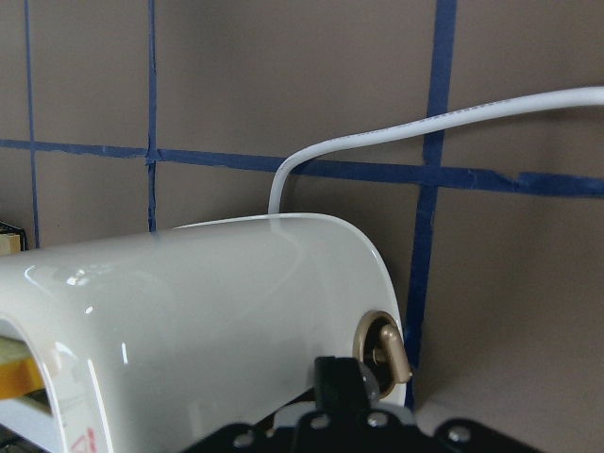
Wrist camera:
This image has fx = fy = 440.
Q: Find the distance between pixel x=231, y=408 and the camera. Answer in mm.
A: 147 mm
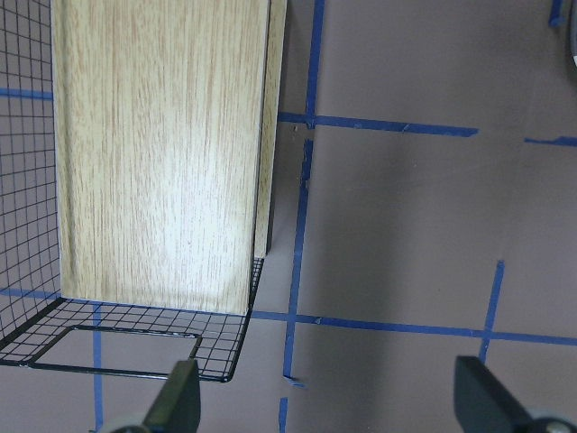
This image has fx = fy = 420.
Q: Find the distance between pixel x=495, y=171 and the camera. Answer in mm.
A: 467 mm
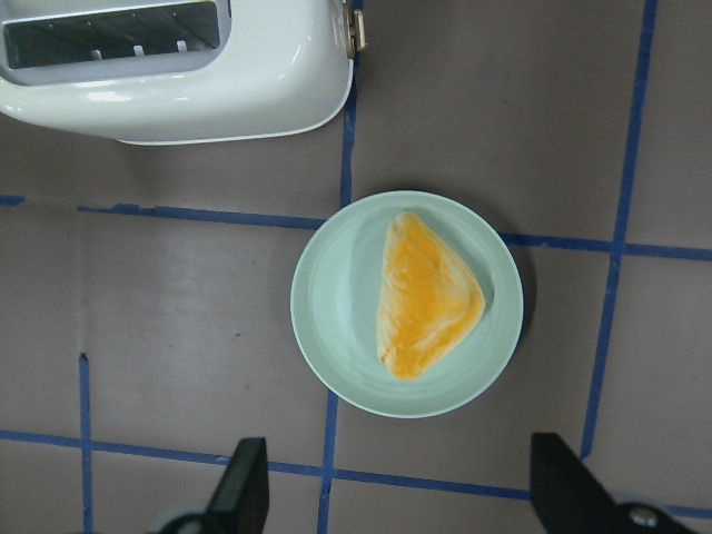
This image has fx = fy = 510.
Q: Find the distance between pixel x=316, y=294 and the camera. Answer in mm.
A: 460 mm
